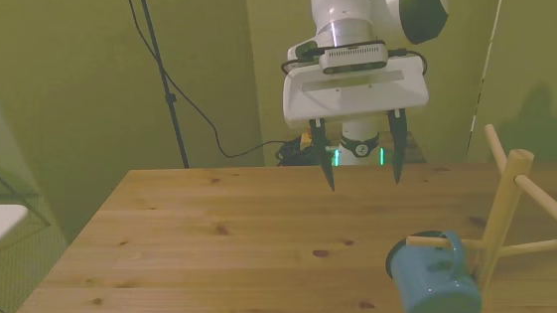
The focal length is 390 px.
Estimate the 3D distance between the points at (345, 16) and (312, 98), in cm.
12.1
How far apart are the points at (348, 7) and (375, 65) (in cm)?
8.8
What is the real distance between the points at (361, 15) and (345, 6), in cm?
2.7
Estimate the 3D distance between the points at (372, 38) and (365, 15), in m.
0.034
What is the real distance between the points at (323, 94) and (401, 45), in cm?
18.0
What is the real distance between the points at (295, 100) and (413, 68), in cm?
16.9
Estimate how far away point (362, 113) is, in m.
0.559
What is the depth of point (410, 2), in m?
0.562
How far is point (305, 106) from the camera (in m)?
0.536
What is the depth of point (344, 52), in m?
0.535
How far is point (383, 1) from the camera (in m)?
0.588
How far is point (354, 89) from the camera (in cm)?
53.7
